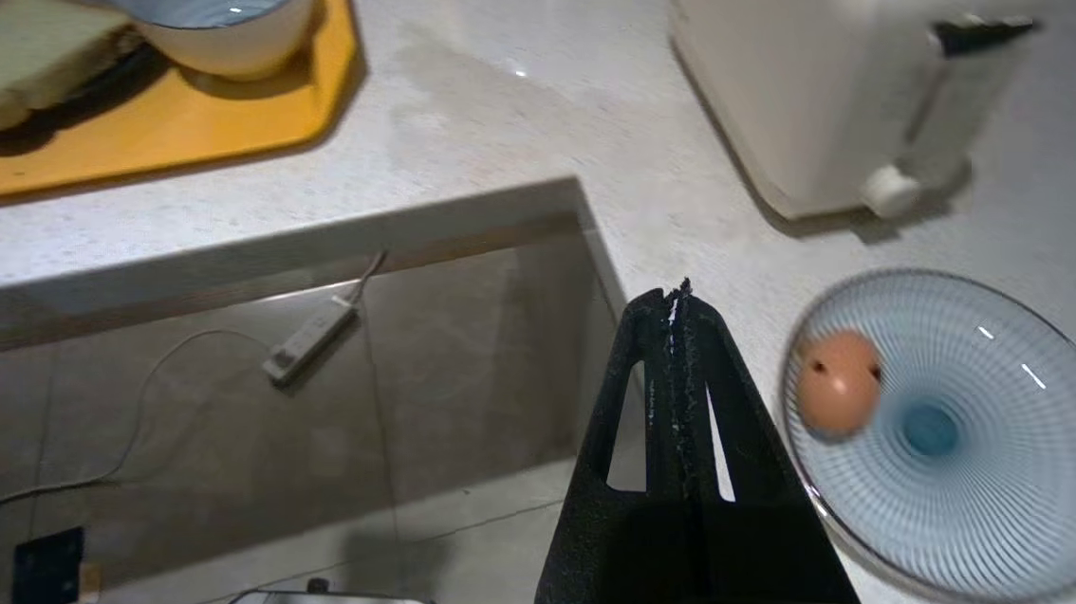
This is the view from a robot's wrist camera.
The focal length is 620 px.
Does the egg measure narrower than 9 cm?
yes
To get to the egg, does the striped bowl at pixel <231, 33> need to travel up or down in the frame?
down
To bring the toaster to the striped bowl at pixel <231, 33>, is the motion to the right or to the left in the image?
left
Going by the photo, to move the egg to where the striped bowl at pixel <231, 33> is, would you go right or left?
left
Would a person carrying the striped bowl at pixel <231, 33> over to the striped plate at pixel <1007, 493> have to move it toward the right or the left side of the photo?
right
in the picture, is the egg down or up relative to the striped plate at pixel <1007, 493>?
up
